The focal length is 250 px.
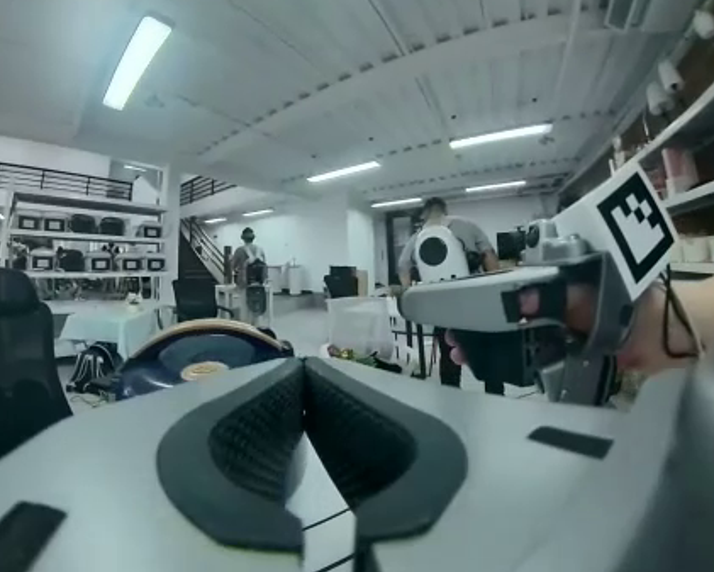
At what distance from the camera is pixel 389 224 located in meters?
6.396

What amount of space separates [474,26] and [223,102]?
247.4 centimetres

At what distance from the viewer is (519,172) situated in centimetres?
458.6

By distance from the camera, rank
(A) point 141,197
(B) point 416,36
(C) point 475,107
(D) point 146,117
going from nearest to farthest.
1. (B) point 416,36
2. (D) point 146,117
3. (C) point 475,107
4. (A) point 141,197

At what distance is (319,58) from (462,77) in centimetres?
141.7

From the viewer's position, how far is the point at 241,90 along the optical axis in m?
1.870

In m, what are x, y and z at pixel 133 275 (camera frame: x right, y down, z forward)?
(-2.592, -0.014, 2.308)

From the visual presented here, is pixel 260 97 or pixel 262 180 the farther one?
pixel 262 180

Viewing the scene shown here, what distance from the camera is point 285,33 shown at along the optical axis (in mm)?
1278

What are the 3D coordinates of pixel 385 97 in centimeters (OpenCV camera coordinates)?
(39.1, -197.2, 230.5)

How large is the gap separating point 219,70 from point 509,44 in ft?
8.100

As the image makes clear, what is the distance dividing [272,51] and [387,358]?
257.4 centimetres

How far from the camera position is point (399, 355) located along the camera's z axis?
1860mm

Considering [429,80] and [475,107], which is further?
[475,107]

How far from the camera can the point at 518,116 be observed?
2684 mm

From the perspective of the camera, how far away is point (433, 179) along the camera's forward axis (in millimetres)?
5277

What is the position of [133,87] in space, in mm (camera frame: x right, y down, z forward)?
(-1608, -1428, 1058)

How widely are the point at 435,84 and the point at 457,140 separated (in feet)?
2.800

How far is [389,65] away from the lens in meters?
1.759

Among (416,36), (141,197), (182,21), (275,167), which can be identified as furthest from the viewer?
(141,197)

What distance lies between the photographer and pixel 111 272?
81.67 inches

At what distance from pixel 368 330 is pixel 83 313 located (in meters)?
2.544

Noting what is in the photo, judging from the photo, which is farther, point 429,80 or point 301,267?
point 301,267
